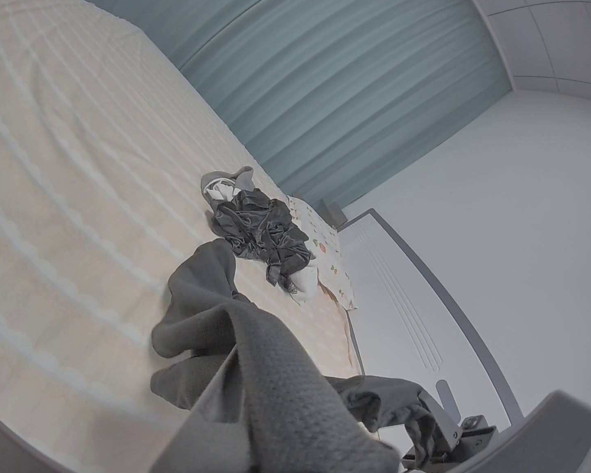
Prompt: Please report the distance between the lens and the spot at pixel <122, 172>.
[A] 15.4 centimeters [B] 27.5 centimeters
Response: B

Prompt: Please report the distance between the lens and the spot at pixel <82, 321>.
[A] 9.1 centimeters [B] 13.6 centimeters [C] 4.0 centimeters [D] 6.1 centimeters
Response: B

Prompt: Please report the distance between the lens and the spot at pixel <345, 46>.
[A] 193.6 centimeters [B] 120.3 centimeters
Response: B

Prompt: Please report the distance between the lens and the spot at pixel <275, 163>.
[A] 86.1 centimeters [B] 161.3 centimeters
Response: B

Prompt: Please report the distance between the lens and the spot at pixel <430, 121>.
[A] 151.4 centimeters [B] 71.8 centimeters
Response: A

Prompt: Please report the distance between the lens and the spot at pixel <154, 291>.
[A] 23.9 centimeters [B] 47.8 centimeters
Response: A

